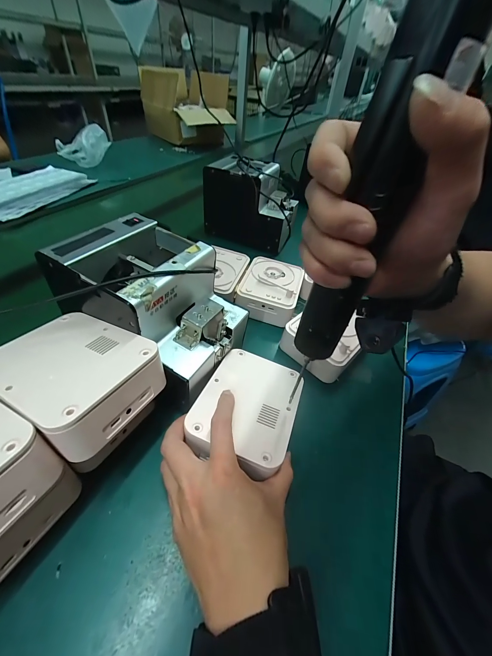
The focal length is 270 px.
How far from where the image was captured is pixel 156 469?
275mm

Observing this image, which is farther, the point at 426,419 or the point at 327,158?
the point at 426,419

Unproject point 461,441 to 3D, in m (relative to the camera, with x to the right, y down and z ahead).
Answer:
(0.928, 0.487, 1.148)

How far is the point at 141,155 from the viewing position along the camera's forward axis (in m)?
1.012

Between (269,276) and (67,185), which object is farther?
(67,185)

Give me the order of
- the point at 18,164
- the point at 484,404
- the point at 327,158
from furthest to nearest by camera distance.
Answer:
the point at 484,404
the point at 18,164
the point at 327,158

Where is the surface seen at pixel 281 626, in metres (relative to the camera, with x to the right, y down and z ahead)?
(0.020, 0.173, 0.154)

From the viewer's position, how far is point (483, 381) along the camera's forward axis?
1165 mm

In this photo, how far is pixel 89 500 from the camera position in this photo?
0.797 feet

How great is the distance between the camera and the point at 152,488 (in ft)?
0.864

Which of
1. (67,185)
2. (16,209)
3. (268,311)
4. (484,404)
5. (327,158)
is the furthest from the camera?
(484,404)

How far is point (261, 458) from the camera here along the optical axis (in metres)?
0.233

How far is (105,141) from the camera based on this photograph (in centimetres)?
85.6

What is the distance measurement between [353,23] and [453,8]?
1247 mm

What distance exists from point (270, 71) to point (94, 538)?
9.263 ft

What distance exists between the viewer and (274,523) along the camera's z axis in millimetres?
195

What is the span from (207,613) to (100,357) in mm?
192

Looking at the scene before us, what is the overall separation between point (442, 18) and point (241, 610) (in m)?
0.308

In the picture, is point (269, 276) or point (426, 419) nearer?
point (269, 276)

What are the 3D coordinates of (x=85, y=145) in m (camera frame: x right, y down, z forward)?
(-0.500, -0.572, 0.834)

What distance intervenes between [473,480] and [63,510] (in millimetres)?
453

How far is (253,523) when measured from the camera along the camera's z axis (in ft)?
0.611

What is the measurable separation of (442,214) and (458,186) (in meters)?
0.014
